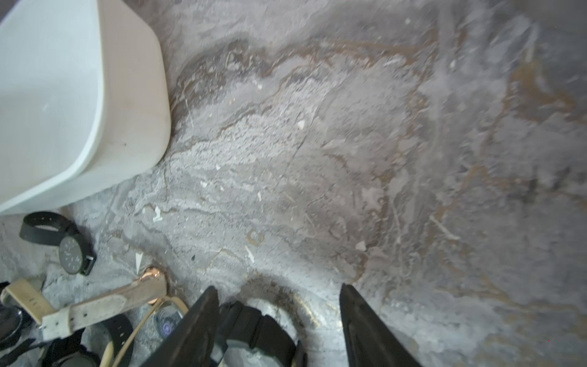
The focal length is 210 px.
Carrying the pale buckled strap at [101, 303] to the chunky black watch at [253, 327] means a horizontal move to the right in the frame.
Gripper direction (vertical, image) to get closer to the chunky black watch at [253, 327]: down.
